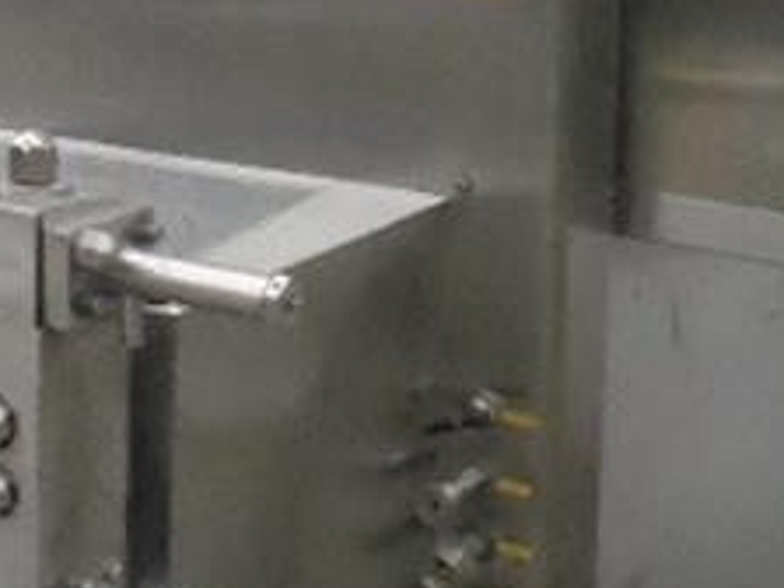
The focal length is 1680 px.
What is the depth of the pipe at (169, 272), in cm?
119.4
